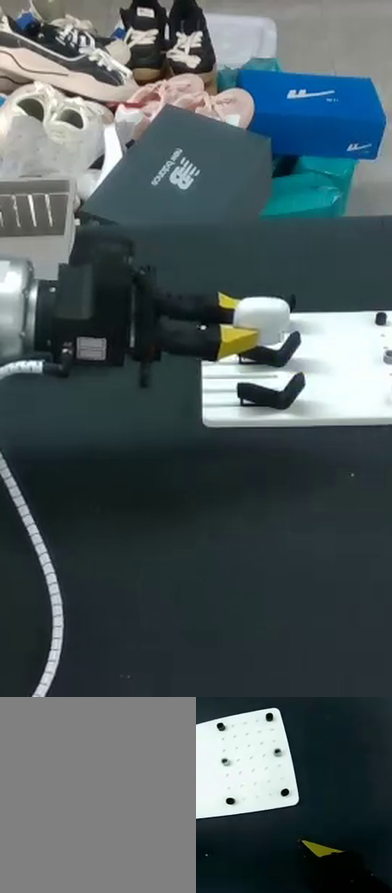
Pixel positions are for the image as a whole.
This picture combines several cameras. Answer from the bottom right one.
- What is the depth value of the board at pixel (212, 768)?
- 252 mm
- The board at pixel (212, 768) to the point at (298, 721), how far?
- 162 mm
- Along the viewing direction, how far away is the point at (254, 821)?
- 264 mm
